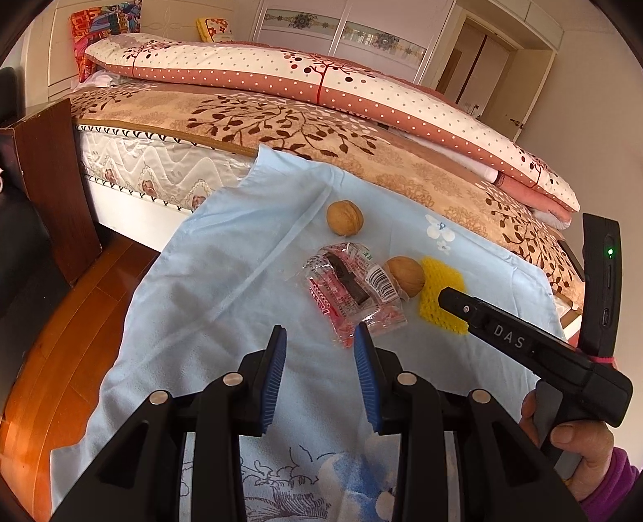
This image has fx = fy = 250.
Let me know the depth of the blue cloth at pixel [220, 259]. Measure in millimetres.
178 mm

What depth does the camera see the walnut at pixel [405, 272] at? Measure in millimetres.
192 mm

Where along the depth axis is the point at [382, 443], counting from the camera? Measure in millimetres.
122 mm

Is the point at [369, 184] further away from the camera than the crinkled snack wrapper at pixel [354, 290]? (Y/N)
Y

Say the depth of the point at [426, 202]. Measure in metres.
0.371 m

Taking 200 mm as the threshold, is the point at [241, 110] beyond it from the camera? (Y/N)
Y

